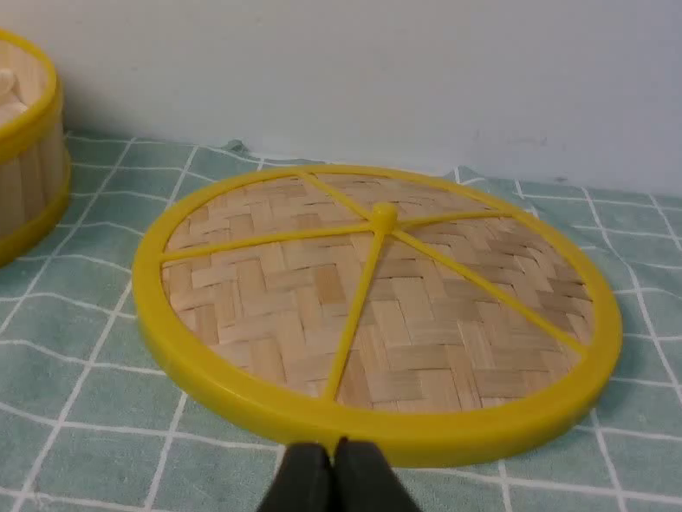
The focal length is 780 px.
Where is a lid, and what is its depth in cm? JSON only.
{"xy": [377, 318], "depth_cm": 36.8}
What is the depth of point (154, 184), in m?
0.516
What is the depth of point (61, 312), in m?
0.395
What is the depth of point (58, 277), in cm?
41.9
